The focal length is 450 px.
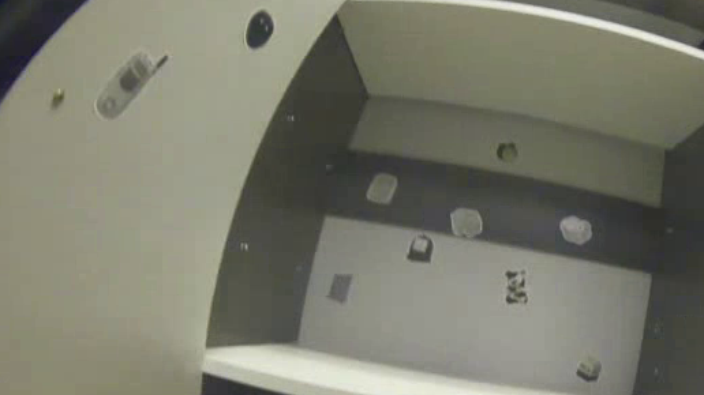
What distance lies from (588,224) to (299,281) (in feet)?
1.389

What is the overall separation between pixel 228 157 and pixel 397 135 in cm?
35.6

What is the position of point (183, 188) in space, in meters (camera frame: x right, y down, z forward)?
(-0.132, -0.016, 0.322)

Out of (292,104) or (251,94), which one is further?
(292,104)

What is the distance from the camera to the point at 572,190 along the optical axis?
0.586m

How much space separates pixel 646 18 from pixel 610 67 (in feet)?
0.556

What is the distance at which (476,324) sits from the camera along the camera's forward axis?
1.822 feet

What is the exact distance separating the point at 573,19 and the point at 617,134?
0.895 ft

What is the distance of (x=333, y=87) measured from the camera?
0.580 metres

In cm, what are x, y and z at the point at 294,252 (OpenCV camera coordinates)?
(-7.6, 7.6, 56.8)

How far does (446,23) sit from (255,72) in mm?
233

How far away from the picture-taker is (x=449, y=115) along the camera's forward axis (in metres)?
0.674

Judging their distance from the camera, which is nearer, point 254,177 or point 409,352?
point 254,177

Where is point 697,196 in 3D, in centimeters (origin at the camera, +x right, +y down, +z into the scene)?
(41.6, -2.8, 42.0)

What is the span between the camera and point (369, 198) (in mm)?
653

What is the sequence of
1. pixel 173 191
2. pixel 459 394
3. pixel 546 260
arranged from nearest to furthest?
pixel 173 191 < pixel 459 394 < pixel 546 260

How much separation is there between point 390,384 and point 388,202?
32.1 centimetres

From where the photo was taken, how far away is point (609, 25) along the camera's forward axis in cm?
39.1

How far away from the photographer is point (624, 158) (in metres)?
0.584

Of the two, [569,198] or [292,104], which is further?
[569,198]

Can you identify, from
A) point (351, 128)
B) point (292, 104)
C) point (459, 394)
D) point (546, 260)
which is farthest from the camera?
point (351, 128)

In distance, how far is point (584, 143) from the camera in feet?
1.991

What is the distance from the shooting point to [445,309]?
572 mm
